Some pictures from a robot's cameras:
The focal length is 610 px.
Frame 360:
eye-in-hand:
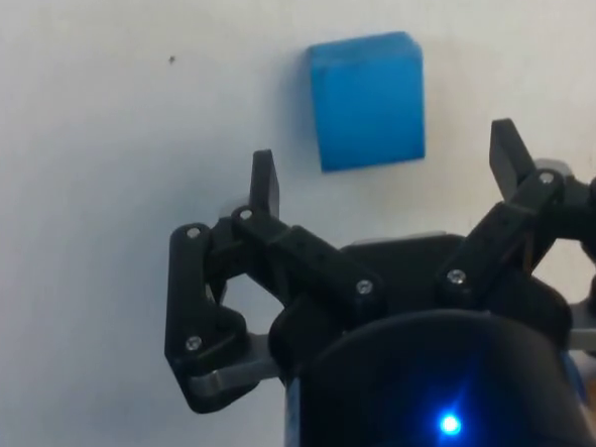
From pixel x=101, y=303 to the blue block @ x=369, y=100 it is twenty-one centimetres.
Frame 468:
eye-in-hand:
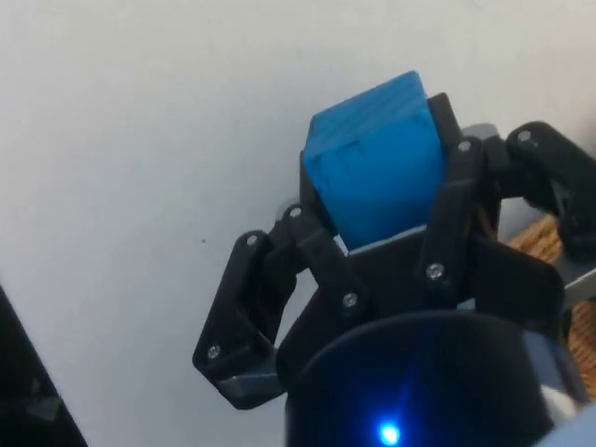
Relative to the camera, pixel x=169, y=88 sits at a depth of forty-one centimetres.
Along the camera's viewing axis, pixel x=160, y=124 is forty-two centimetres out.
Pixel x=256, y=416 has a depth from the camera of fifty-three centimetres.
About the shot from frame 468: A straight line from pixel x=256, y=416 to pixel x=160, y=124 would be twenty-six centimetres long.
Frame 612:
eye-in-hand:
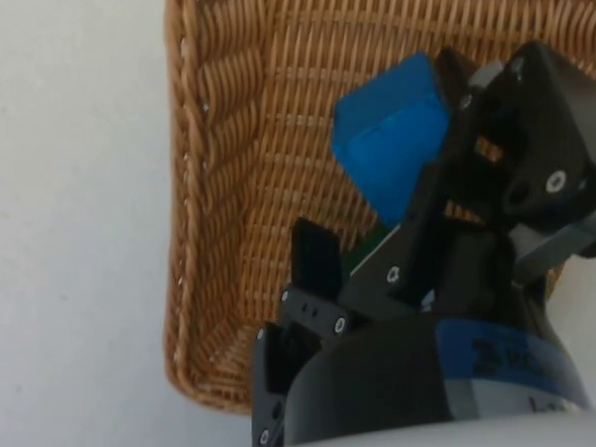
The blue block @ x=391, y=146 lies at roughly twenty-six centimetres from the camera.
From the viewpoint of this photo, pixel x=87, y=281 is forty-one centimetres away.
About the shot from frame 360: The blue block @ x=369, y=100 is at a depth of twenty-eight centimetres.
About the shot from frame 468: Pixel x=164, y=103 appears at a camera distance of forty-two centimetres.
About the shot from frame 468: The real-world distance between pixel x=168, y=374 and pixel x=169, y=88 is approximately twenty-four centimetres.
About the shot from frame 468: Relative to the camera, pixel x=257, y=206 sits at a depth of forty-four centimetres.
